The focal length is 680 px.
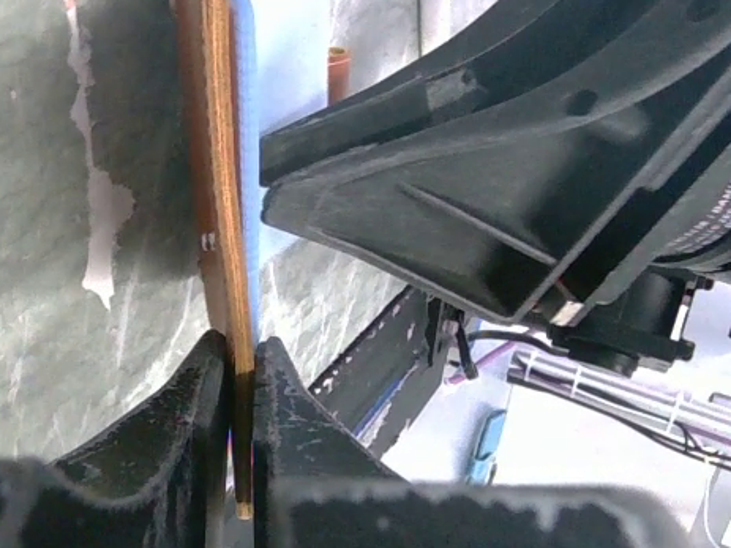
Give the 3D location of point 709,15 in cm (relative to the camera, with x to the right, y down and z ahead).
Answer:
(7.8, -6.0, 16.6)

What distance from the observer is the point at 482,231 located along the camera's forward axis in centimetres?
19.7

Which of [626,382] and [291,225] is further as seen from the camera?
[626,382]

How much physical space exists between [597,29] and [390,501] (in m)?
0.194

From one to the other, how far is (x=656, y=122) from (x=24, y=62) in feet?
0.486

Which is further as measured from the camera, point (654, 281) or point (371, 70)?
point (654, 281)

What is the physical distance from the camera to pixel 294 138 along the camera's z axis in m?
0.188

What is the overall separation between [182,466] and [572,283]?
15.5 centimetres

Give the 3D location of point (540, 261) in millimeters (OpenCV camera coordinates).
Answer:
(47, -3, 193)

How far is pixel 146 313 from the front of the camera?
0.198 m

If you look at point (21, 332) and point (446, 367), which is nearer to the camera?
point (21, 332)

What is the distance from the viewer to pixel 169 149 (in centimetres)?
18.7

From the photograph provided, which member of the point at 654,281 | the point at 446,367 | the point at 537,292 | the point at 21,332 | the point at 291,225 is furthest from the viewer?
the point at 446,367

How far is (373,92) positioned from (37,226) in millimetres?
97

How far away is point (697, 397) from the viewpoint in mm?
842

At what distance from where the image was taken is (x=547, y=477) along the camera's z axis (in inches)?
40.39

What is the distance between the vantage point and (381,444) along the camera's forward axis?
44.5cm

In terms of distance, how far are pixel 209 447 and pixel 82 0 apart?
0.110 m

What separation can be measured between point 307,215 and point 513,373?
721mm

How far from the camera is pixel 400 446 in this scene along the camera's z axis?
0.499 metres

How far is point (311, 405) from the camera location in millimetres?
102

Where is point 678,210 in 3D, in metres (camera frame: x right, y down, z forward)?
(0.081, -0.017, 0.190)

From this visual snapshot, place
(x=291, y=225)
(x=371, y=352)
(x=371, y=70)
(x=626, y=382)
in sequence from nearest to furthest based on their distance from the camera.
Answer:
(x=291, y=225)
(x=371, y=70)
(x=371, y=352)
(x=626, y=382)
